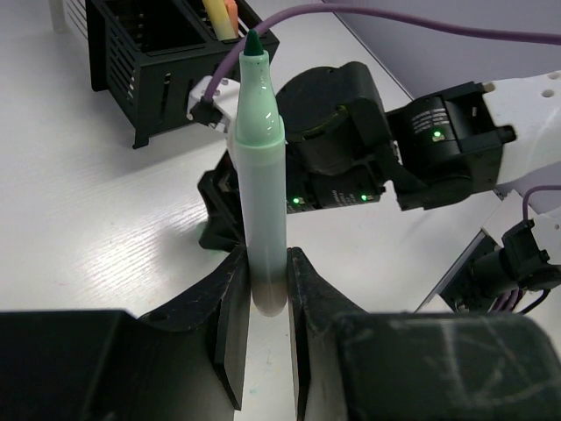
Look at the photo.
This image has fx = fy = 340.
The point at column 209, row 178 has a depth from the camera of 289 mm.
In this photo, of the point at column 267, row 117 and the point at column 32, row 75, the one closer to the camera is the point at column 267, row 117.
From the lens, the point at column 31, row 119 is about 388 mm away.
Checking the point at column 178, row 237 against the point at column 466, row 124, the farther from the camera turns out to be the point at column 178, row 237.
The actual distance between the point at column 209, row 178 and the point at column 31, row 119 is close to 258 mm.
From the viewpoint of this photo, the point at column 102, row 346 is 33 mm away.
